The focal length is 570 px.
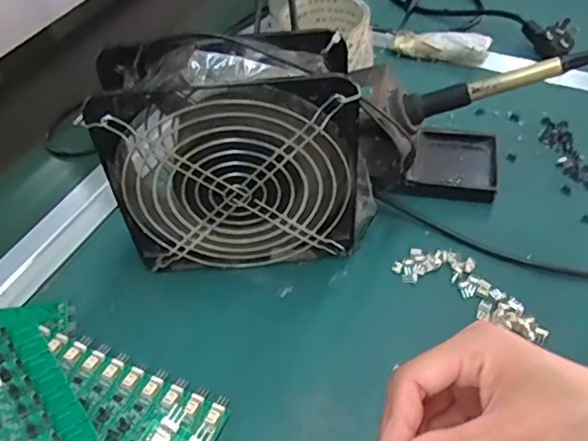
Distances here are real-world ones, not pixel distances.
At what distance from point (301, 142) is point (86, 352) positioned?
0.185 m

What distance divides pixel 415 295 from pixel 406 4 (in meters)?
0.400

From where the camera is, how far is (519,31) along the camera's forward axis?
590mm

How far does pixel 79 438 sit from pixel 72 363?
5.8cm

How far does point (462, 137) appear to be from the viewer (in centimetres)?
47.6

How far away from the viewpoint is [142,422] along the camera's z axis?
322 mm

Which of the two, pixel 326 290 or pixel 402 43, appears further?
pixel 402 43

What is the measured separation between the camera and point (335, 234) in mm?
397

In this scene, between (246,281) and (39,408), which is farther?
(246,281)

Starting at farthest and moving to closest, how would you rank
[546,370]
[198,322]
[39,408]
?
[198,322], [39,408], [546,370]

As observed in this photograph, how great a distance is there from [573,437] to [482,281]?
0.519ft

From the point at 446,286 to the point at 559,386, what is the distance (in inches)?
5.93

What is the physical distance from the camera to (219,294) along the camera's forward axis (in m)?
0.396

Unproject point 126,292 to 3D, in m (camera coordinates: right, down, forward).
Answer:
(-0.117, 0.050, 0.398)

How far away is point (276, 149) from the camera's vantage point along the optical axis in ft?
1.083

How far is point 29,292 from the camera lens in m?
0.401

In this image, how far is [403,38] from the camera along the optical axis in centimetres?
58.4

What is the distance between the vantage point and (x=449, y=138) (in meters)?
0.480

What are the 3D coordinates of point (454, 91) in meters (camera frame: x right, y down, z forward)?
(0.117, -0.093, 0.414)

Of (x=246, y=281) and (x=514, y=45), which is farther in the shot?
(x=514, y=45)

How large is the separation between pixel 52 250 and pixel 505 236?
0.333m

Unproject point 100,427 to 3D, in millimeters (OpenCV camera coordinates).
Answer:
(-107, 114, 313)

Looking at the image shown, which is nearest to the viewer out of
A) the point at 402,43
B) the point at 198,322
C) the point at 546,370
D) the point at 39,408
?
the point at 546,370
